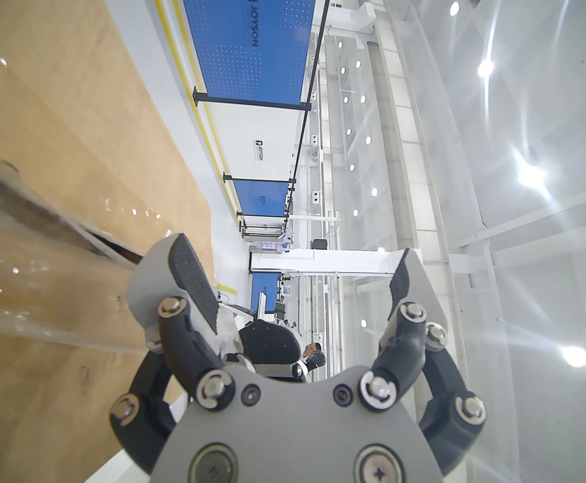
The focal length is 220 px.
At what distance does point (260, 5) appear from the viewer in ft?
4.668

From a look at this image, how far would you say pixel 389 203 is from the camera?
8250 mm

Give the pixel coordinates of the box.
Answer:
(68, 182)

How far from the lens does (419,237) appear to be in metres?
6.840

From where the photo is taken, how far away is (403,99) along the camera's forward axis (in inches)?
320.54

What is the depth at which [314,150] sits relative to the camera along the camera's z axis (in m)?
9.420

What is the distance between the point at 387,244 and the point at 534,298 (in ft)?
15.347

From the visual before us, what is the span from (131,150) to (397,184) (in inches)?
365.01

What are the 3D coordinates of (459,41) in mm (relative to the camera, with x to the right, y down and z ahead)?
(4366, -5461, 5357)

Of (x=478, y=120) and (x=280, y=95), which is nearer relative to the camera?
(x=280, y=95)

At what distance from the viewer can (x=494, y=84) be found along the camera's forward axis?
4.453 metres

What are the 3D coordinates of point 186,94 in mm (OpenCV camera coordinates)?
(-1029, -1338, 1922)

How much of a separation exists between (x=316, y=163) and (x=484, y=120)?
19.076ft

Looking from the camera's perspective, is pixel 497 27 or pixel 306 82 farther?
pixel 497 27

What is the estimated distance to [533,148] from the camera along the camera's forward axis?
12.234 ft

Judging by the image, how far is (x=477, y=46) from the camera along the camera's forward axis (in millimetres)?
4783

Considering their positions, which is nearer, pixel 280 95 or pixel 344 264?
pixel 280 95

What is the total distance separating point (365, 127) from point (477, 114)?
4.767 meters
